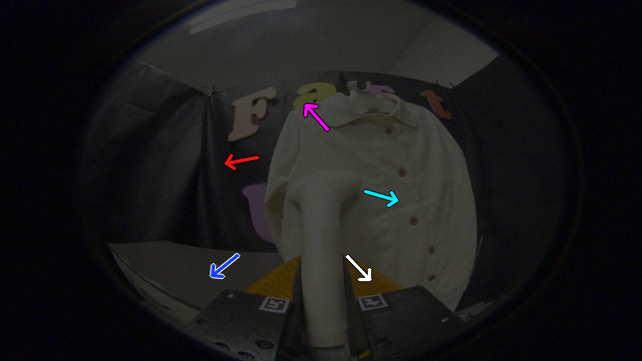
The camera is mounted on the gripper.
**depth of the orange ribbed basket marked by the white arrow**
9.1 cm

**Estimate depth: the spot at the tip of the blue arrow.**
27.4 cm

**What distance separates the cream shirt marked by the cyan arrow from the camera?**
25.7 cm

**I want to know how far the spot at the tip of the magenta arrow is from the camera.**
70.0 cm

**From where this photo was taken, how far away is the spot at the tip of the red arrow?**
64.8 cm

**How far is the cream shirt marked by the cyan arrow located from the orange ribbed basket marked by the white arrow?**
19.4 cm

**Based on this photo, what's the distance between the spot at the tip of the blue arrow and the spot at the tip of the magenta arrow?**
84.5 cm

